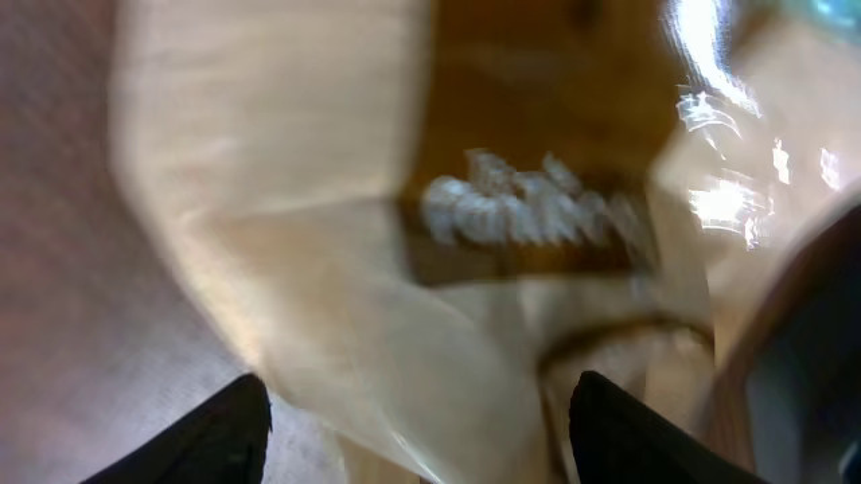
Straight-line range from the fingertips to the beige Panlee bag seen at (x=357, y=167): 5.5 cm.
